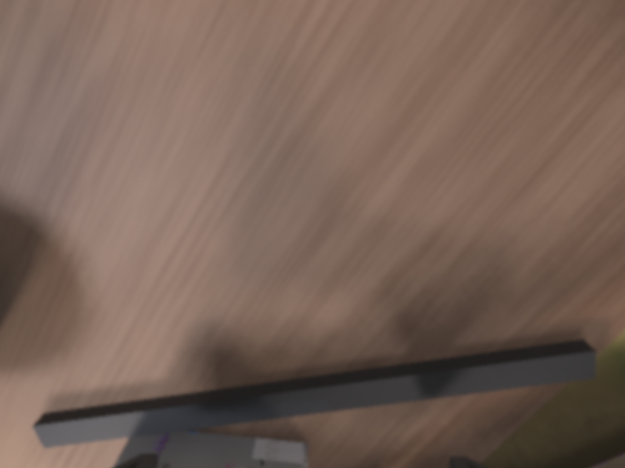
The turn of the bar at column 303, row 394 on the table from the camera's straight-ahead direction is 77°.
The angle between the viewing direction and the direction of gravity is 19°.
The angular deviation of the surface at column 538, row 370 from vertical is 90°.
